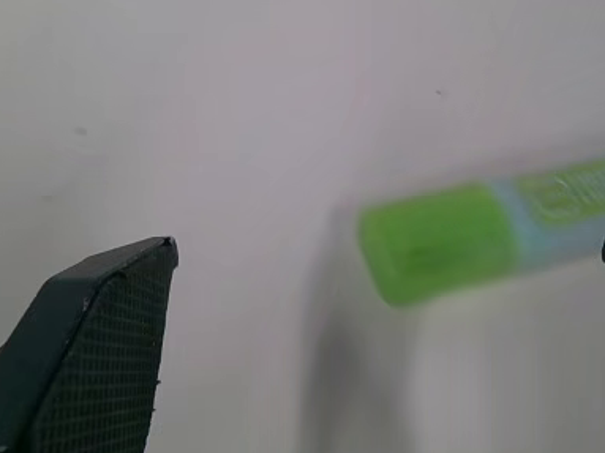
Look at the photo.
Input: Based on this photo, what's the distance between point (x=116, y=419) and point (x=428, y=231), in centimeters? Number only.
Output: 9.2
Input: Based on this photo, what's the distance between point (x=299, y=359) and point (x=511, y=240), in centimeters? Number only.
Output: 5.6
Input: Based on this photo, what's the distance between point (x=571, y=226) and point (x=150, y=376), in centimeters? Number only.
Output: 10.3
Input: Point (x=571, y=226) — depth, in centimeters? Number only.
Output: 14.4
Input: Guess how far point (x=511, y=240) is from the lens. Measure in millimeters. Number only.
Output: 144
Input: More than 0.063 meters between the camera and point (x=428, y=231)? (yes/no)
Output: yes
